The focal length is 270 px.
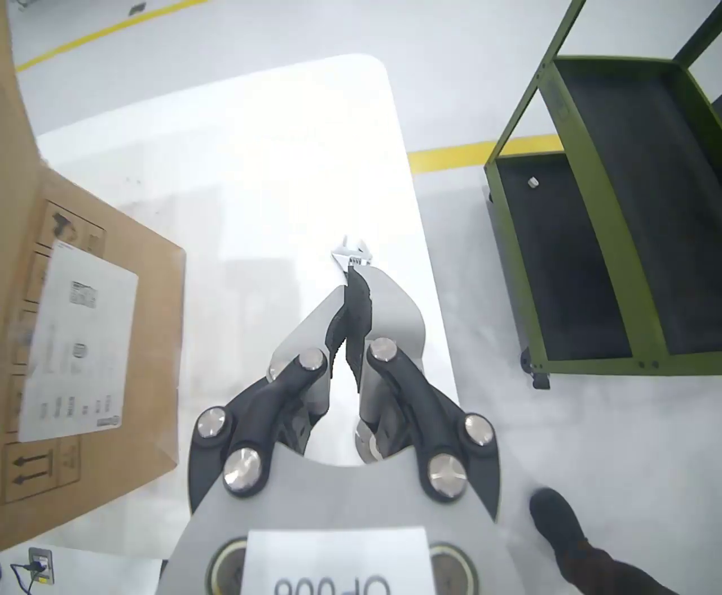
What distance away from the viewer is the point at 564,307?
27.70 inches

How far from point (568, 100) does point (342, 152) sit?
0.540 meters

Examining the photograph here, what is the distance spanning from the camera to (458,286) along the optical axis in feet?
2.923

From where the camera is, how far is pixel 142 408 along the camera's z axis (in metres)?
0.225

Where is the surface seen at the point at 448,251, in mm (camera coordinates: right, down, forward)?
(330, -121, 927)

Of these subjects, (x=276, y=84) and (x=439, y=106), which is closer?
(x=276, y=84)

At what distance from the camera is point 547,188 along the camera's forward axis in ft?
2.671

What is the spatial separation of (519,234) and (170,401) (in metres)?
0.887

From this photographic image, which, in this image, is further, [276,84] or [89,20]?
[89,20]

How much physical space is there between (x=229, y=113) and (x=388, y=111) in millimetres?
226

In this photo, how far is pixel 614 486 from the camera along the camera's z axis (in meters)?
0.688

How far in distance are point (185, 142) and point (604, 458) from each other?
1252mm

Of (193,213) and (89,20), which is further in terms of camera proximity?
(89,20)

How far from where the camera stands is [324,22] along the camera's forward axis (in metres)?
1.316

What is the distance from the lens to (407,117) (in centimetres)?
110.5

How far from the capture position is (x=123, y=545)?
244mm

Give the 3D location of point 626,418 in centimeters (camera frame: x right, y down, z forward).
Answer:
(82.9, 39.7, 73.4)

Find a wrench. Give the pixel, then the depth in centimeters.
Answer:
(353,257), 28.6 centimeters
